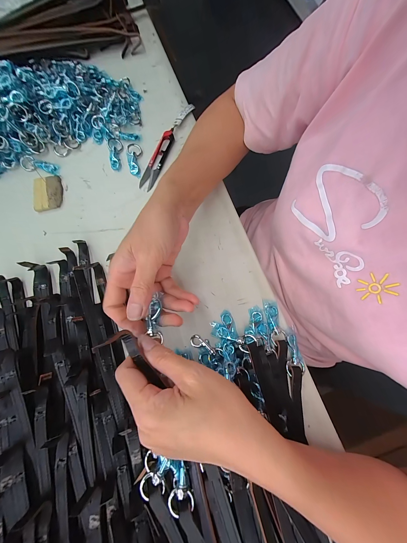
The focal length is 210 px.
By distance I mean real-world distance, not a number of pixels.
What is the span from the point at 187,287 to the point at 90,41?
1.532ft

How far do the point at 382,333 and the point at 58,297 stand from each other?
0.367m

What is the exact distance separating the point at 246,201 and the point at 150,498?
1.592 ft

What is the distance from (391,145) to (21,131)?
0.455 m

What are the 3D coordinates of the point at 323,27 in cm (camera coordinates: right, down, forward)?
(10.8, -22.0, 18.8)

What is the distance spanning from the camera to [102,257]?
0.296 m

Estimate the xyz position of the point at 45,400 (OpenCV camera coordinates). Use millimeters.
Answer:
(-178, 146, 236)

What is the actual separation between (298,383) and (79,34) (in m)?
0.640

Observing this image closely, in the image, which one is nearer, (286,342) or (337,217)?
(337,217)

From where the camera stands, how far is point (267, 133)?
26.6cm

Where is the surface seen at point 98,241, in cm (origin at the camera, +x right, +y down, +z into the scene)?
(-15.2, -4.4, 30.4)

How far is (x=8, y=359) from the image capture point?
22.6 centimetres

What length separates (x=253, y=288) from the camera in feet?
0.937

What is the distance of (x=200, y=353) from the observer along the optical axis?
0.263 meters

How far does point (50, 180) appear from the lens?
31.8cm

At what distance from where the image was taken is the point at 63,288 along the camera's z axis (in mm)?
279

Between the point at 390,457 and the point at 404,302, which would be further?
the point at 390,457

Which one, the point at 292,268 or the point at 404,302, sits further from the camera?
the point at 292,268

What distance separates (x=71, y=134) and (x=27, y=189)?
0.112 metres

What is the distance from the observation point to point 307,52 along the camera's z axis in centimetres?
20.1

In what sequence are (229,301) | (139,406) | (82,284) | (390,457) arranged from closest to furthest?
(139,406) → (82,284) → (229,301) → (390,457)

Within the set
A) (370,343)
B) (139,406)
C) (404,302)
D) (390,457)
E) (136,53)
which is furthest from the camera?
(390,457)

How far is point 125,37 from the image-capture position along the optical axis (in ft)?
1.202
